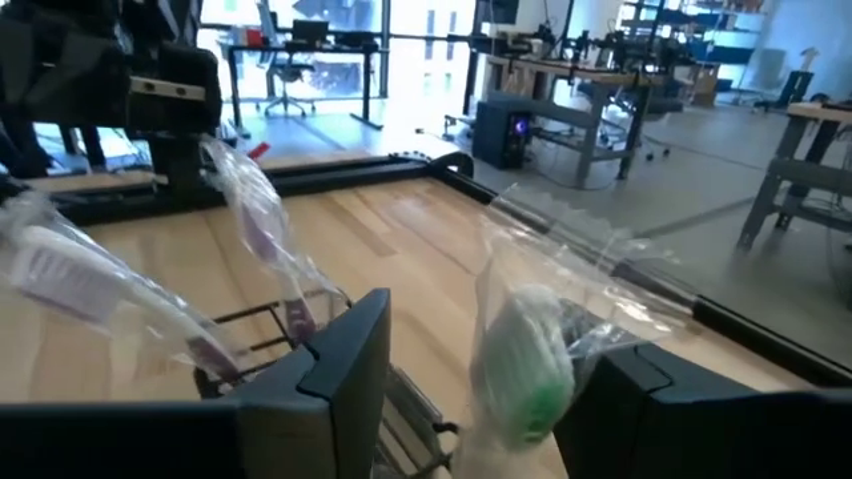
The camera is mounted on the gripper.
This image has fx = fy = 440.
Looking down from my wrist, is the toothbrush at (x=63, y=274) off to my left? yes
